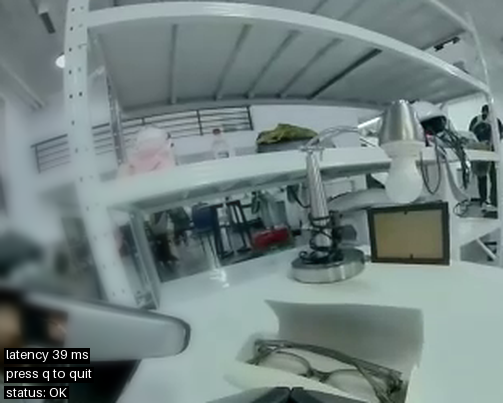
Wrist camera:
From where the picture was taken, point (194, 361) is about 9.6 inches away.
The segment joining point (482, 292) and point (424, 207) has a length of 7.1 inches.
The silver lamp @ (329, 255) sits 17.1 inches from the camera.
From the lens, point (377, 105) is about 56.7 inches away.
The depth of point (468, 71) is 38.2 inches.
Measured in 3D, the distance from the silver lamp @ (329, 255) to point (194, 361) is 11.9 inches.
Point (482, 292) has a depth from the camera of 8.5 inches.
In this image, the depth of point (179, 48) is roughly 28.7 inches.
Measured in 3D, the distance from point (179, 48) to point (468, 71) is 53.6 inches.
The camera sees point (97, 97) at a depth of 227.3 inches.
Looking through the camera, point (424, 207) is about 14.1 inches away.
